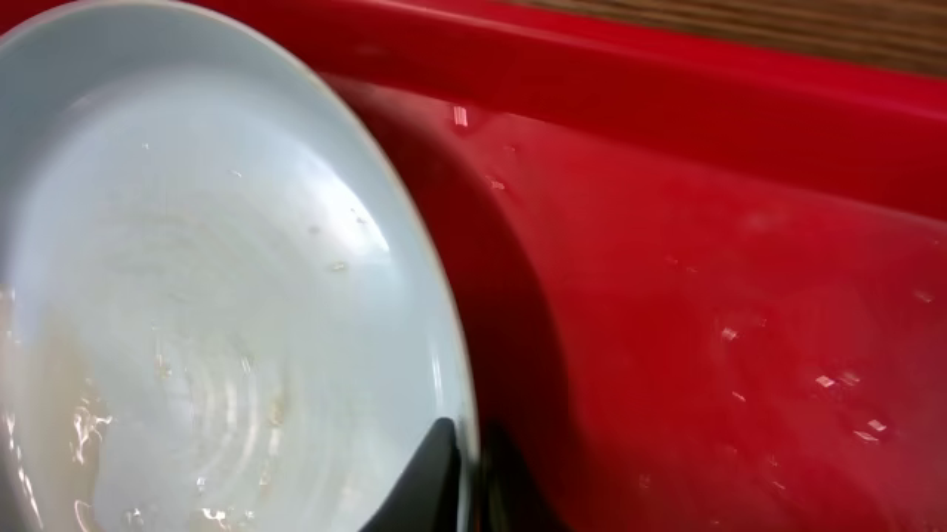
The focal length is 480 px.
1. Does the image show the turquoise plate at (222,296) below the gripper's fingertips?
no
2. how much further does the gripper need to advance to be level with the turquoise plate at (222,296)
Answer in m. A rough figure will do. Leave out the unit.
0.04
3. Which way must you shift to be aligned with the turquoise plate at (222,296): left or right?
left
